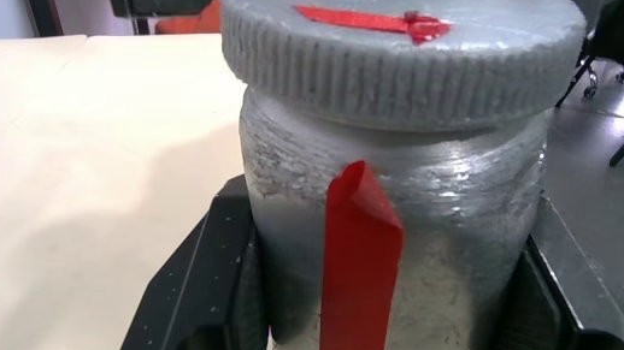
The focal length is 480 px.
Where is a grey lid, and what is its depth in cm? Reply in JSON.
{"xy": [499, 67], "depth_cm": 5.3}
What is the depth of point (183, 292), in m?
0.061
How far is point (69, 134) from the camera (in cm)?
42.3
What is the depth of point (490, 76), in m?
0.053
